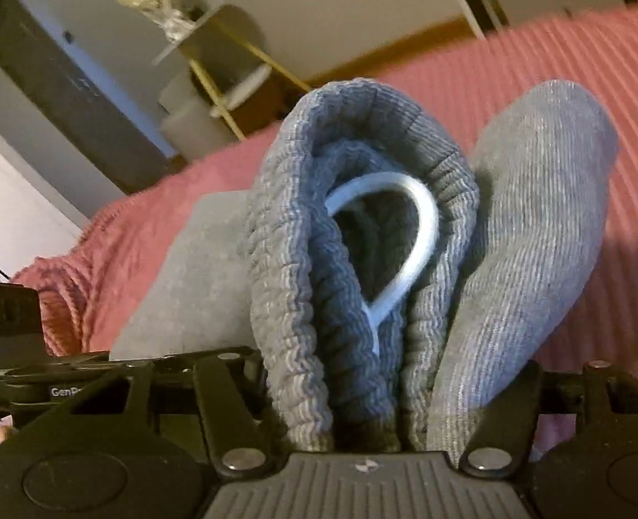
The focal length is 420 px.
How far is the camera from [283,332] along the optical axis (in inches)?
3.16

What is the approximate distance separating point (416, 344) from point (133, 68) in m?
3.225

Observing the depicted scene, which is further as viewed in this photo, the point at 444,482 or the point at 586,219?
the point at 586,219

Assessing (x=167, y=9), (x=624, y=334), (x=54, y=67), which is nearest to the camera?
(x=624, y=334)

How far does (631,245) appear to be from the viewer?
0.205 metres

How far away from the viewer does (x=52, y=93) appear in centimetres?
312.1

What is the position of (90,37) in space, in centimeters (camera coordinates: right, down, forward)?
(-177.3, -160.2, 247.6)

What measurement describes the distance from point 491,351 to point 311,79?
2.329 meters

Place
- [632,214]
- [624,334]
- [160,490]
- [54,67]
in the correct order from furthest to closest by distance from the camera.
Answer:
1. [54,67]
2. [632,214]
3. [624,334]
4. [160,490]

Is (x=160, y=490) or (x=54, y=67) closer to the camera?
(x=160, y=490)

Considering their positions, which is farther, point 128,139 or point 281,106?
point 128,139

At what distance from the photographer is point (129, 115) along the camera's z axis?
3121mm

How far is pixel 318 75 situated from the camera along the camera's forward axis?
2138 millimetres

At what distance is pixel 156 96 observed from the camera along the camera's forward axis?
2.811 meters

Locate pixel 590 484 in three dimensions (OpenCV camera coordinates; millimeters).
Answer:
(37, 33, 44)

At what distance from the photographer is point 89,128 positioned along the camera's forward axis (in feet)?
11.324

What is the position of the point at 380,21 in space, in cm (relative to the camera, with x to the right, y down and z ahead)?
(26.4, -112.3, 174.1)

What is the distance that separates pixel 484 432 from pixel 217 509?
0.045 meters

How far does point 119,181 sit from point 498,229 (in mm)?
4605

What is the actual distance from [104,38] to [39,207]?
1.462 metres

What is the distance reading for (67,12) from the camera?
2296 mm

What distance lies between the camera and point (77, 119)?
11.072 ft

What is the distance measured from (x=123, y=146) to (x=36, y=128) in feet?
3.284
